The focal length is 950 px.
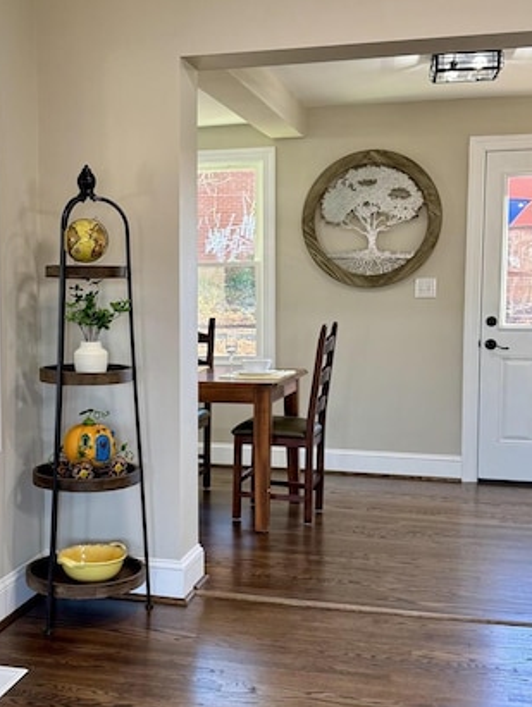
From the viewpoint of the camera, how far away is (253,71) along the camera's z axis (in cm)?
474

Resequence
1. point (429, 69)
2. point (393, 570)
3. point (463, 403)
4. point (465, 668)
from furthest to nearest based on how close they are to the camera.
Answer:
point (463, 403)
point (429, 69)
point (393, 570)
point (465, 668)

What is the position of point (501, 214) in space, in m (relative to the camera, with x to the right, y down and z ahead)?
(1.44, -0.86, 6.08)

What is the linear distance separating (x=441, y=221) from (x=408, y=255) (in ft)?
0.96

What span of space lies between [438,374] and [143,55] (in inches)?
132

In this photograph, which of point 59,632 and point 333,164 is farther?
point 333,164

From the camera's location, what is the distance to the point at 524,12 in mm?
3301

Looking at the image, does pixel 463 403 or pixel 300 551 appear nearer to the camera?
pixel 300 551

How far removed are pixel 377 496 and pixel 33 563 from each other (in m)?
2.64

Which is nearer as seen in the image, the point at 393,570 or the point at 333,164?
the point at 393,570

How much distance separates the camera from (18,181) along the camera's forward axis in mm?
3463

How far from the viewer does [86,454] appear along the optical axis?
3361 millimetres

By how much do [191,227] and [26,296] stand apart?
2.34 feet

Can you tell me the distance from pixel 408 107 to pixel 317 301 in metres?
1.36

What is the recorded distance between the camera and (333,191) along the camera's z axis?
628 centimetres

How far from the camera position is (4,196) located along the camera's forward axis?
11.0ft

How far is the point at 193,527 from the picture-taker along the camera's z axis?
390cm

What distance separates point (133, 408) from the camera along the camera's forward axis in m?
3.64

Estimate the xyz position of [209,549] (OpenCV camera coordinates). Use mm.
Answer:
(-274, 930, 4483)

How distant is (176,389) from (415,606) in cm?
125

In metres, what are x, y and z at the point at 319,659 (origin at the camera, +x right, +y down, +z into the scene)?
(0.17, 1.01, 3.17)

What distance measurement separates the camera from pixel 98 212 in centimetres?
362

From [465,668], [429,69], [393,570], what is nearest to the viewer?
[465,668]
